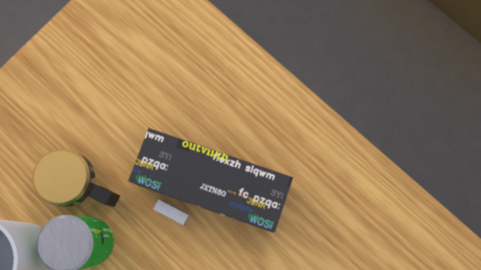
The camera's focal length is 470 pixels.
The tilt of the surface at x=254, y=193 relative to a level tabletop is 0 degrees.
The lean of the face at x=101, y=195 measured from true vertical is 90 degrees.
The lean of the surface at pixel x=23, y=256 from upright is 2 degrees.
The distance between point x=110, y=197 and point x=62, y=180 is 8 cm.
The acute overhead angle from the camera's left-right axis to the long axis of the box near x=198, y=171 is 19 degrees.
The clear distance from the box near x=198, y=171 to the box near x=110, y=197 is 3 cm.
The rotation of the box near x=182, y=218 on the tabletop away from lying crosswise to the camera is 27 degrees.
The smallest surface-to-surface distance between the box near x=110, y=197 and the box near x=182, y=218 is 6 cm.
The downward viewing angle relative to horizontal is 78 degrees.
